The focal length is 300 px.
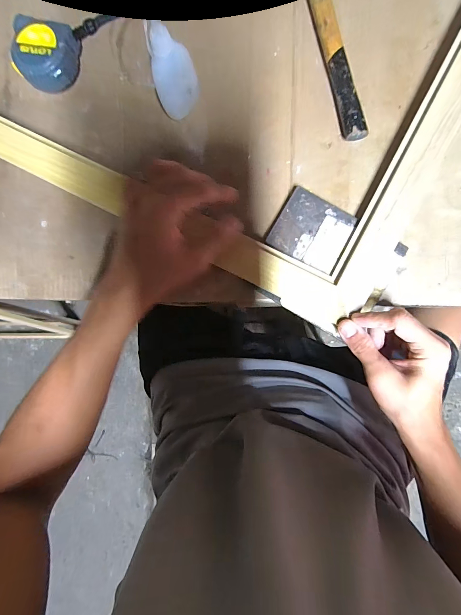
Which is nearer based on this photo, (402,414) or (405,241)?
(402,414)

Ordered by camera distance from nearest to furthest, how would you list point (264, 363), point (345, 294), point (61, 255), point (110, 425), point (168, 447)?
point (345, 294)
point (61, 255)
point (168, 447)
point (264, 363)
point (110, 425)

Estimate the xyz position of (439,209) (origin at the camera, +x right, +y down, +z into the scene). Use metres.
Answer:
(0.216, -0.101, 0.309)

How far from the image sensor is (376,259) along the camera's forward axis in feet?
0.980

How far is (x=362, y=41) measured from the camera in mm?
313

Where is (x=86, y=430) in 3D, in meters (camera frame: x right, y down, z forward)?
(-0.139, 0.119, 0.293)

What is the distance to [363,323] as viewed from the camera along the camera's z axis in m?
0.276

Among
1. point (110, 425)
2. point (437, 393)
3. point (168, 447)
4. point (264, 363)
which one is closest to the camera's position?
point (437, 393)

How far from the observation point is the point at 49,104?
344mm

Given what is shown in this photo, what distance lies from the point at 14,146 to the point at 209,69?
0.225 meters

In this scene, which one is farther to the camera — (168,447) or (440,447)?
(168,447)

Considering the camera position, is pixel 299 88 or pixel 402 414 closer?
pixel 402 414

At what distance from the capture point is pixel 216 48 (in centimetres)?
32.5

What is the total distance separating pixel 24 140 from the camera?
0.319 metres

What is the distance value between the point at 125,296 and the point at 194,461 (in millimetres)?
189

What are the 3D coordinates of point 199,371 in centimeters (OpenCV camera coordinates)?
(-4.4, 9.2, 43.7)

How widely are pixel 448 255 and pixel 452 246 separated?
0.010 meters

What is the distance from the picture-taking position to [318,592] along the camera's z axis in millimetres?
179

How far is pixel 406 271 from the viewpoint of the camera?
0.312 m

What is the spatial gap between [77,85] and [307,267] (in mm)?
331

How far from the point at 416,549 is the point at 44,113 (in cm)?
55.8

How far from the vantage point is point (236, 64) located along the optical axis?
32.6cm

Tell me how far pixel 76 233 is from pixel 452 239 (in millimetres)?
401
